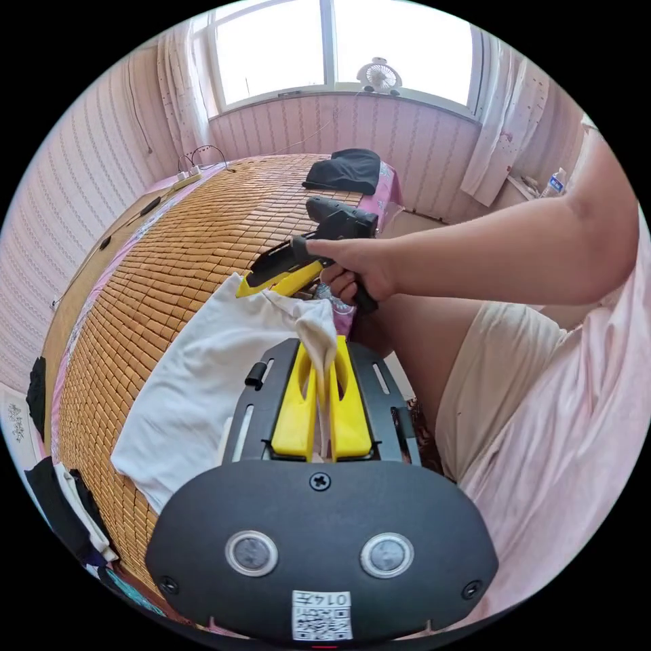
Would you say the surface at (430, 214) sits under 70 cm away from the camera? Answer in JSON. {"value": false}
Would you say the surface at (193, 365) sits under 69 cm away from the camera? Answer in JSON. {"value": true}
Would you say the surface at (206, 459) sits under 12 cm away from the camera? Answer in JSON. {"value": false}
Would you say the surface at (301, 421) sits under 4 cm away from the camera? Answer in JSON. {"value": false}
